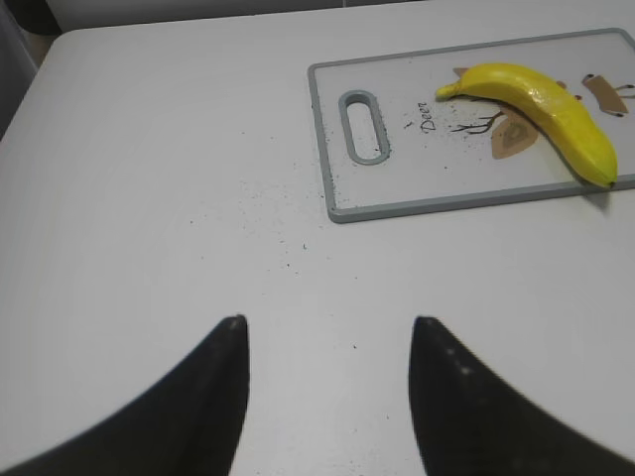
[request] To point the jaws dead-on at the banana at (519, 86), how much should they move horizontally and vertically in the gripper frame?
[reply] 184 mm to the right / 31 mm up
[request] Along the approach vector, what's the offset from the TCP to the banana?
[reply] approx. 381 mm
